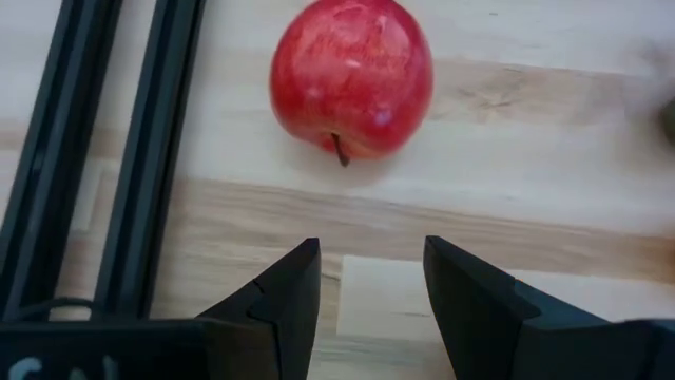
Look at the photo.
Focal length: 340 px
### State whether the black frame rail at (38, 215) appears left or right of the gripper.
Left, judging by the image.

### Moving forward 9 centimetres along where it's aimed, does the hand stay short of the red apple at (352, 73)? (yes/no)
no

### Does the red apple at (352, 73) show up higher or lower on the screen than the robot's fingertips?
In the image, the red apple at (352, 73) appears higher than the robot's fingertips.

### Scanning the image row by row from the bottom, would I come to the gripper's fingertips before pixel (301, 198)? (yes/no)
Yes.

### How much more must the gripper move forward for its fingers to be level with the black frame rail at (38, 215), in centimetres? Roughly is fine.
Approximately 7 centimetres.

